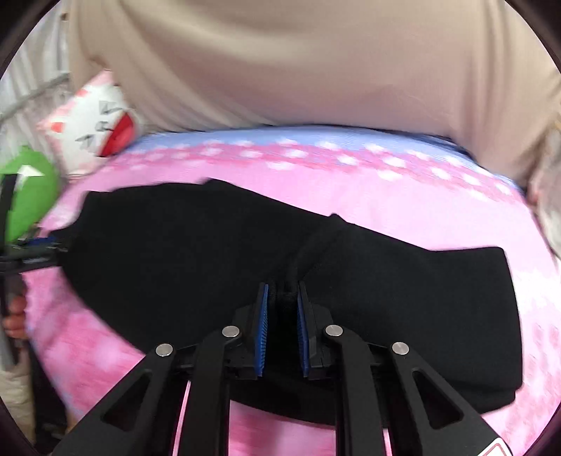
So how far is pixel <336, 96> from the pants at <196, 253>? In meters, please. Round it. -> Approx. 0.40 m.
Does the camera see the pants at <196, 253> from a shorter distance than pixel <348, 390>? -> No.
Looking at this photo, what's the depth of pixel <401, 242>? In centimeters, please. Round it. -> Approx. 21 cm.
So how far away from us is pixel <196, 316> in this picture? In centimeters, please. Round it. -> Approx. 16 cm.
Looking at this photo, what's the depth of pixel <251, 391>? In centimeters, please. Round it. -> Approx. 11 cm.
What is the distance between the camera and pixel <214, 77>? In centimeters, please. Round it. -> Approx. 39 cm.
